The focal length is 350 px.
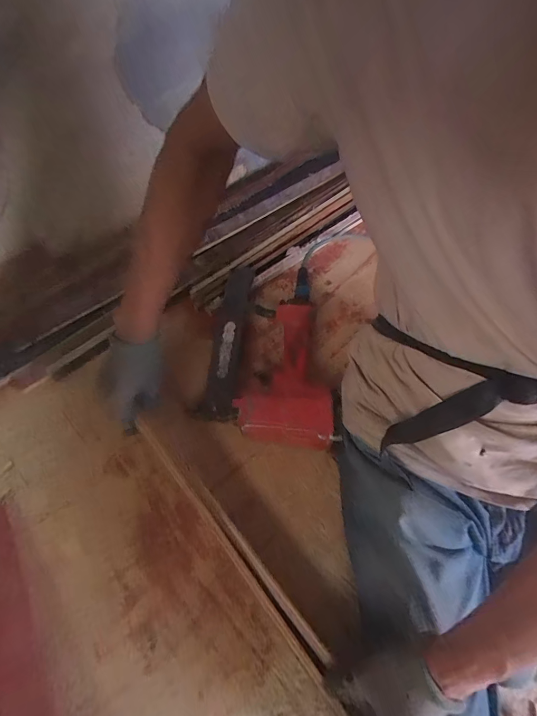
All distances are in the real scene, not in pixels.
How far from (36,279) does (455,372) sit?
0.722 meters

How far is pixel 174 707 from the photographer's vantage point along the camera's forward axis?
0.411 m

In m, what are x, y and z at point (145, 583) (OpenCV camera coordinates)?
(-0.161, 0.296, 0.459)

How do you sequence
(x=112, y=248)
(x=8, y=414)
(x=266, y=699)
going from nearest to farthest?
(x=266, y=699) → (x=8, y=414) → (x=112, y=248)

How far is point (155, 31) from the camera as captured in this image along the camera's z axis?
1.535 ft

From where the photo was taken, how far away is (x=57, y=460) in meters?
0.532

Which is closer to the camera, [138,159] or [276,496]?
[276,496]

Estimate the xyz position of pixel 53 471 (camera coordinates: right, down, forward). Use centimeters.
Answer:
(-32.2, 16.9, 52.3)

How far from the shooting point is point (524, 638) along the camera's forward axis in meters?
0.289

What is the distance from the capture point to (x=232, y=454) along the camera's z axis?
545mm

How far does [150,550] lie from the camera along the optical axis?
18.87 inches

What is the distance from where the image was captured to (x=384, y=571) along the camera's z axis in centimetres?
43.0

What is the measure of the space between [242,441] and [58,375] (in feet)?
1.059

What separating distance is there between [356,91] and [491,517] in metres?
0.493

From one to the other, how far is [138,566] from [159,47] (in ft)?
2.393

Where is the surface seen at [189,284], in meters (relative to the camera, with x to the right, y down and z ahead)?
(-0.152, -0.141, 0.669)

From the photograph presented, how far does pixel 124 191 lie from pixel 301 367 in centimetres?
49.0

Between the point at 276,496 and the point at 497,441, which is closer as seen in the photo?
the point at 497,441

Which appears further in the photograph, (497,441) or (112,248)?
(112,248)

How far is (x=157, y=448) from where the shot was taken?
1.707 feet

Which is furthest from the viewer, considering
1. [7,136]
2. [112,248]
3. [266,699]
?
[112,248]

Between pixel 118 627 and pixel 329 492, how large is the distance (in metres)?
0.323

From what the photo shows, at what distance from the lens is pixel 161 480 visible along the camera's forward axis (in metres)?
0.524
